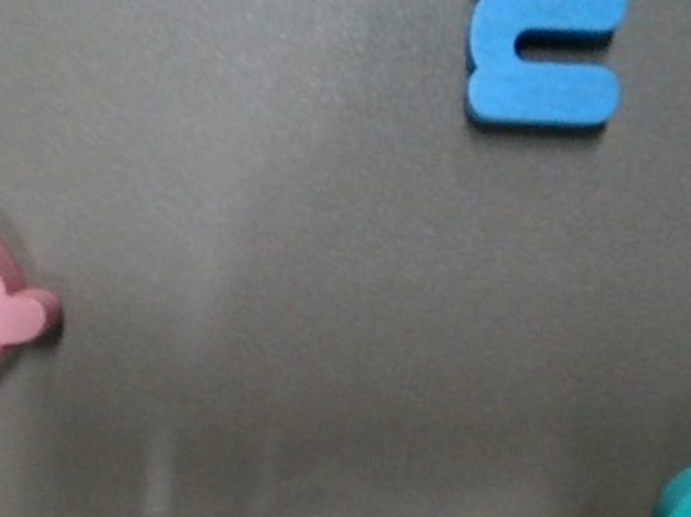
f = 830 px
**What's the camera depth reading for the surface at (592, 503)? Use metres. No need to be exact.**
0.14 m

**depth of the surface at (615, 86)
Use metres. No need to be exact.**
0.13 m

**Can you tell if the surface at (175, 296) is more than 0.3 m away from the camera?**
Nope

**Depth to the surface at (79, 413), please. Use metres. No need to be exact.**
0.15 m

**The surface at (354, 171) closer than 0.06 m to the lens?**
Nope

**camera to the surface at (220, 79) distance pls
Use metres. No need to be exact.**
0.14 m

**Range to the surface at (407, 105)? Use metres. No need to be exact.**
0.14 m

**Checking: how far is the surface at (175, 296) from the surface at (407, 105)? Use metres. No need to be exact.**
0.05 m

